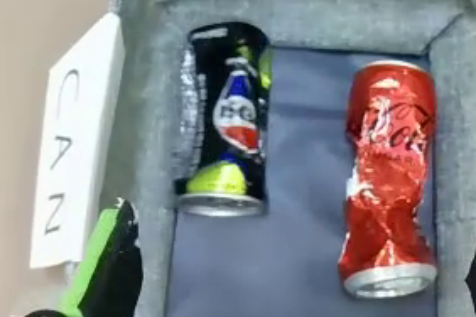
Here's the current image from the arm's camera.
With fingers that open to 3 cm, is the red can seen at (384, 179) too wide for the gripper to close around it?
yes
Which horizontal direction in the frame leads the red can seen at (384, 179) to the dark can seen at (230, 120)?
left
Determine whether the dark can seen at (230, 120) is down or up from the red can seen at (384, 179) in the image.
up
